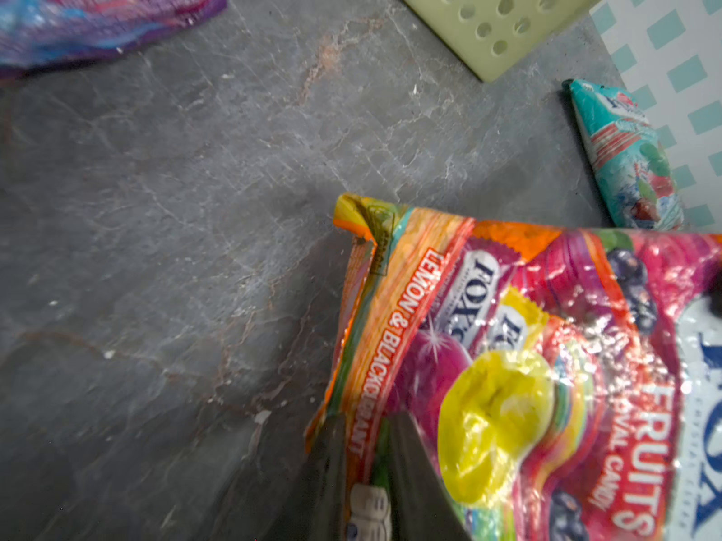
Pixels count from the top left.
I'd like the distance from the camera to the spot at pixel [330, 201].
0.133 m
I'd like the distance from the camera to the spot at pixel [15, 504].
0.074 m
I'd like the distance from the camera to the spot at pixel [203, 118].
0.114 m
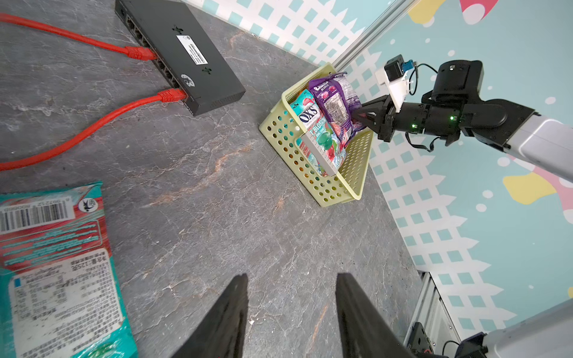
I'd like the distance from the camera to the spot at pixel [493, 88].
0.501 m
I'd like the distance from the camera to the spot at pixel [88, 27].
0.236 m
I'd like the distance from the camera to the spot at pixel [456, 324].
0.591 m
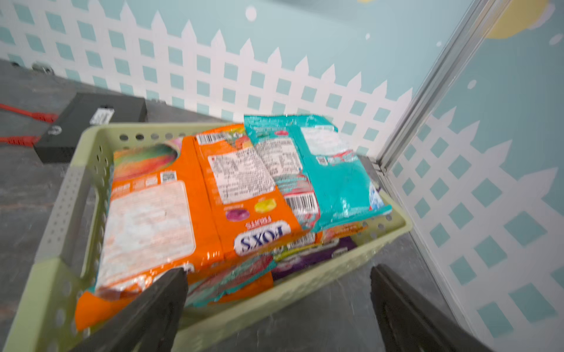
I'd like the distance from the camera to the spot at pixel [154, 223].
0.136 m
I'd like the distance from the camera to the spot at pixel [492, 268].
0.270 m
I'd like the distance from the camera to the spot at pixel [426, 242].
0.376 m
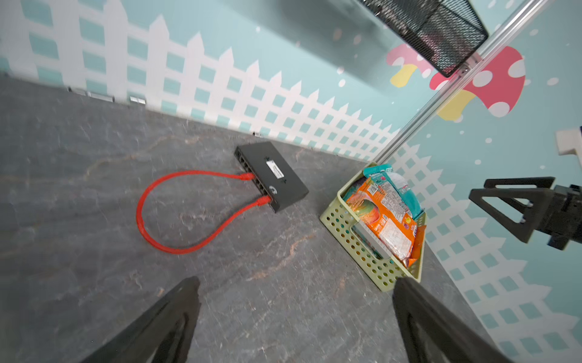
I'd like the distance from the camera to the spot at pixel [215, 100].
0.491 m
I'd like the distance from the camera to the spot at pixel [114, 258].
0.240 m
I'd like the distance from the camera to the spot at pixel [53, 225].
0.232 m
